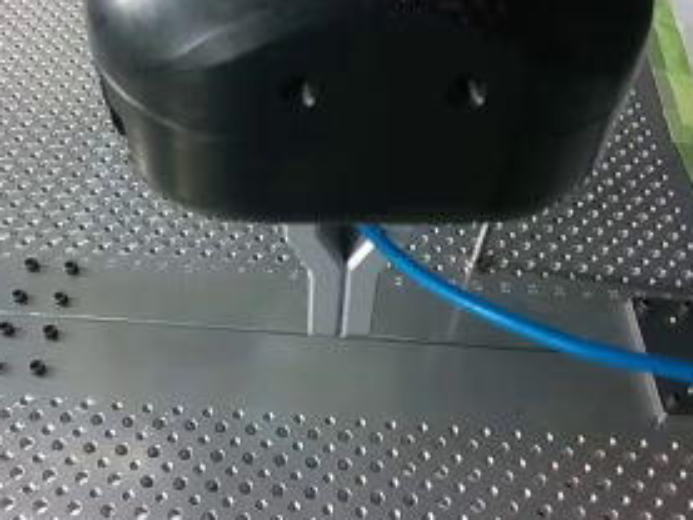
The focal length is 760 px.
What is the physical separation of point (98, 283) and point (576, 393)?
0.35m

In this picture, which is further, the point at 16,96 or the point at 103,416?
the point at 16,96

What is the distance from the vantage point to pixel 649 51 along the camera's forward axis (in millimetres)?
812

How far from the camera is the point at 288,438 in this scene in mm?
481

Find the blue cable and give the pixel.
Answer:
[559, 341]

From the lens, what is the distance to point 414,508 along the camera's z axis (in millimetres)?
457

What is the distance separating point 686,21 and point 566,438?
0.57 m

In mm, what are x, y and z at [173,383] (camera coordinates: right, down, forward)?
(-115, 83, 500)

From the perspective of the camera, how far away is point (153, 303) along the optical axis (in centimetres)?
54.3

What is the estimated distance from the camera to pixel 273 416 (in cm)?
49.1

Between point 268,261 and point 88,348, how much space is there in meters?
0.15

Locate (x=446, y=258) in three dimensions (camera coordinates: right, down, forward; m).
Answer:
(0.077, -0.001, 0.598)

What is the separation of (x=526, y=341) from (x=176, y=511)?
0.27 m

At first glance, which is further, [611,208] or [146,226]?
[611,208]

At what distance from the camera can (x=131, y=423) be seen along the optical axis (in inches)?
19.01

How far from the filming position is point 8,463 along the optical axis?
45.2 centimetres

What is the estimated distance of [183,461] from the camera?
464 millimetres

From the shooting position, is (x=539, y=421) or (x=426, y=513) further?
(x=539, y=421)
